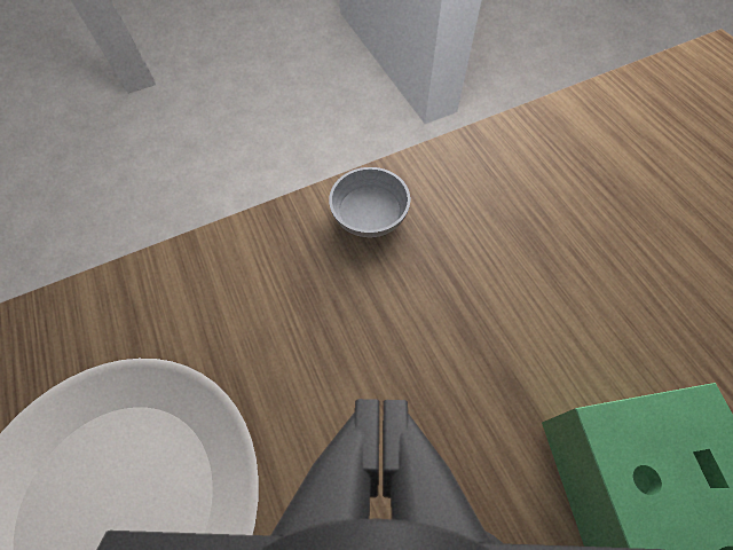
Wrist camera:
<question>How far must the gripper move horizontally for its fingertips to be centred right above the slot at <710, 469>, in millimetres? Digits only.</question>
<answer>157</answer>
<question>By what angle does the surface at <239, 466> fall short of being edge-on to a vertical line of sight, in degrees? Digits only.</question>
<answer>69</answer>
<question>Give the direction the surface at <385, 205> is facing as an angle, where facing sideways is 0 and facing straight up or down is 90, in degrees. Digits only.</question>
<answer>90</answer>
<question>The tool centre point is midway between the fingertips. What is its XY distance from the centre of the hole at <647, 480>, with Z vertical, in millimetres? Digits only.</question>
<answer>127</answer>
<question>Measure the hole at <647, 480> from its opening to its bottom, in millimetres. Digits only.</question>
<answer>10</answer>
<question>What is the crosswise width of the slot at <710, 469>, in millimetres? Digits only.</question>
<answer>9</answer>
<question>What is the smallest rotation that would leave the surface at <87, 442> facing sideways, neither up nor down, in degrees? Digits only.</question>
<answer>90</answer>
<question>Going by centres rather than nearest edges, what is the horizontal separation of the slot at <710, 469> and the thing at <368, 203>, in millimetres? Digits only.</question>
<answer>244</answer>
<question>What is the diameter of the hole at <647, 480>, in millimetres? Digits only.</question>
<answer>13</answer>
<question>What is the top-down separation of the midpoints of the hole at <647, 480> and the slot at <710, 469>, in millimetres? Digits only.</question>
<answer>31</answer>
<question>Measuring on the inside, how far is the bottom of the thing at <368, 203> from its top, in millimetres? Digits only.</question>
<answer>14</answer>
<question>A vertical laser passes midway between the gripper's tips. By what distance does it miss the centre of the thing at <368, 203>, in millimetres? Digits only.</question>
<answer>169</answer>
